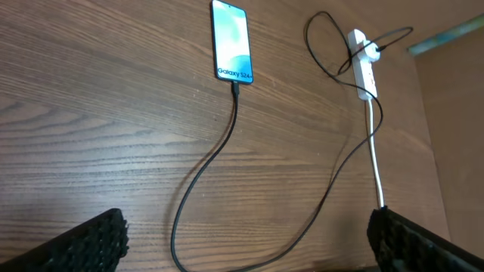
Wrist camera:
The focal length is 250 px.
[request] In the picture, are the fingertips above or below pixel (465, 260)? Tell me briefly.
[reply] The fingertips appear above pixel (465, 260) in the picture.
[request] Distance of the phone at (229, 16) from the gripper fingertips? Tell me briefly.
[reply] I'd put it at 44.3 centimeters.
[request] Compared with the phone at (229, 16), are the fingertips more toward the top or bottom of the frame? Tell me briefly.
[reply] The fingertips are nearer the bottom of the frame than the phone at (229, 16).
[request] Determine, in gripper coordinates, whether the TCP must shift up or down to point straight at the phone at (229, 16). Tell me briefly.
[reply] Move up.
